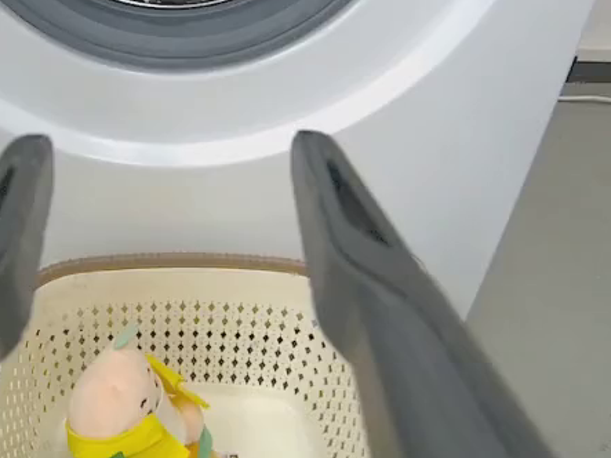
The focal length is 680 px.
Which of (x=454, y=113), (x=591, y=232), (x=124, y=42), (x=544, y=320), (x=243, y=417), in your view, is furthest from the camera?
(x=591, y=232)

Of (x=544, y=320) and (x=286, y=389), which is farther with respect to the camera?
(x=544, y=320)

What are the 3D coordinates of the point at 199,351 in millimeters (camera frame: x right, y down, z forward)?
(-99, 111, 633)

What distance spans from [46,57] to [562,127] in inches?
34.13

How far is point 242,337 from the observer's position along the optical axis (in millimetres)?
631

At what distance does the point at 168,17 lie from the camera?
487 mm

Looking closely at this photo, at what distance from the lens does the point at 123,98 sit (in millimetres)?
503

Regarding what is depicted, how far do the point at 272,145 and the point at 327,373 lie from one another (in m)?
0.211

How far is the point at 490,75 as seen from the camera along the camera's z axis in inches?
20.66

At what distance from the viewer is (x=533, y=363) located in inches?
30.08

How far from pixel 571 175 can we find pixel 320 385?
1.855 feet

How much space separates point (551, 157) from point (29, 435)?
2.665 ft

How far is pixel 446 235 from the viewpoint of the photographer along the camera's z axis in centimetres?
63.8

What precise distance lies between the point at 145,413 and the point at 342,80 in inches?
11.14

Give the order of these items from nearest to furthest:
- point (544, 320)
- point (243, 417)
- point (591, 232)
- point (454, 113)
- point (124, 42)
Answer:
1. point (124, 42)
2. point (454, 113)
3. point (243, 417)
4. point (544, 320)
5. point (591, 232)

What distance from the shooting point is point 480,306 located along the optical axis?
2.650 feet

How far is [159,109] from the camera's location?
515mm

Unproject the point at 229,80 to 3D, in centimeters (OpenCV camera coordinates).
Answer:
(-5.8, -11.3, 51.0)

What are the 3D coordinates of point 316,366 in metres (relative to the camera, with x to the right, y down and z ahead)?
(0.006, 0.120, 0.635)

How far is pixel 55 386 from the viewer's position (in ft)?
1.884

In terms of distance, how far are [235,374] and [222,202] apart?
7.01 inches

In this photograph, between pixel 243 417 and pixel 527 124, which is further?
pixel 243 417

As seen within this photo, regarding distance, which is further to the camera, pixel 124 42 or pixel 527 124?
pixel 527 124
